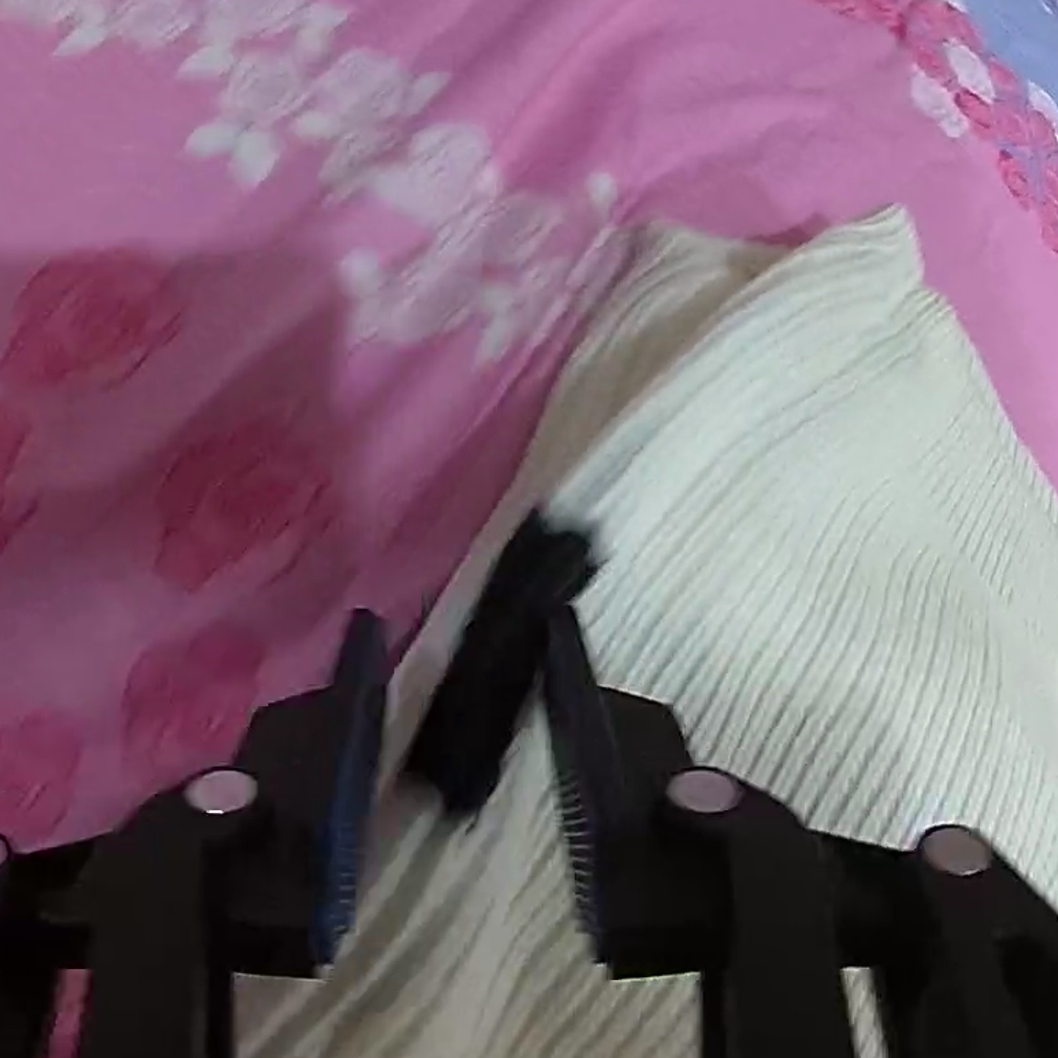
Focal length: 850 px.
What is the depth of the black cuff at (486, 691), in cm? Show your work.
True size ≈ 5.1 cm
Endpoints: (438, 796), (564, 525)
Size in the image = √((564 - 438)² + (796 - 525)²) = 299 px
Distance = focal length × true size / size in the image = 850 × 5.1 / 299 = 14.5 cm
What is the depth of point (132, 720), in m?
0.141
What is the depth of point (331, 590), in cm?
16.2
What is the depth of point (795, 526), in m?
0.169
